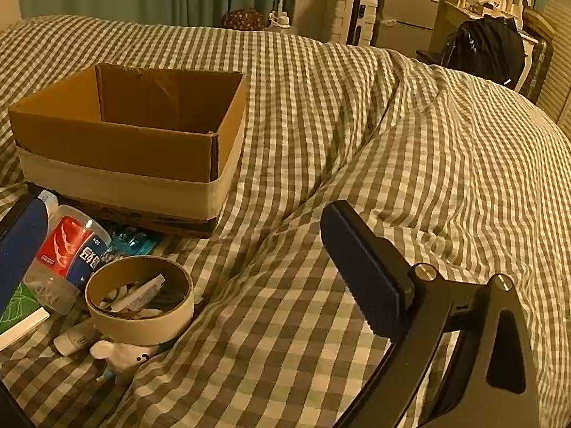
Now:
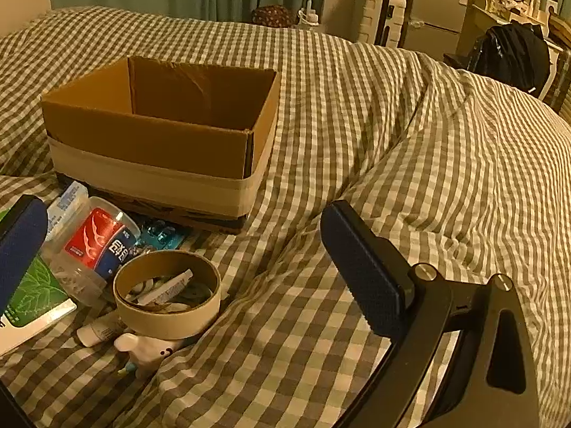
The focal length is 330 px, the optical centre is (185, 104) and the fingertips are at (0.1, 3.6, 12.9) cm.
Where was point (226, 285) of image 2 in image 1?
[200, 289]
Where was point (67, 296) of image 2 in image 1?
[39, 305]
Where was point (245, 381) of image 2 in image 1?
[220, 385]
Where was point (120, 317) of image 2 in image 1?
[94, 325]
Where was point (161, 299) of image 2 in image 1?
[134, 305]
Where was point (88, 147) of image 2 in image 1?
[58, 156]
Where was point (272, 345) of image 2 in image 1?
[246, 347]
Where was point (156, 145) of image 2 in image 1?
[122, 151]
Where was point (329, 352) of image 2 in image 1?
[304, 353]
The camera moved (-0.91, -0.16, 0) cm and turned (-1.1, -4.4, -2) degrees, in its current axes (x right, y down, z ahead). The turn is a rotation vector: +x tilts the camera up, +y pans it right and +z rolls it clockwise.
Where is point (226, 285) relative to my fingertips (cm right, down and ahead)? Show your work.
In image 1: (200, 289)
Lens distortion: too large to triangulate
Estimated depth ≈ 26.8 cm
Right of the camera ≈ 3.7 cm
Down from the camera ≈ 16.6 cm
Offset = (right, down, depth) − fingertips = (3.7, 16.6, 26.8) − (0.1, 3.6, 12.9) = (3.6, 13.0, 13.9) cm
Between the fingers? no
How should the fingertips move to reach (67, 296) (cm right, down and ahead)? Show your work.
In image 1: (39, 305)
Lens distortion: too large to triangulate
Estimated depth ≈ 19.5 cm
Right of the camera ≈ -8.4 cm
Down from the camera ≈ 13.7 cm
Offset = (right, down, depth) − fingertips = (-8.4, 13.7, 19.5) − (0.1, 3.6, 12.9) = (-8.5, 10.1, 6.6) cm
Between the fingers? no
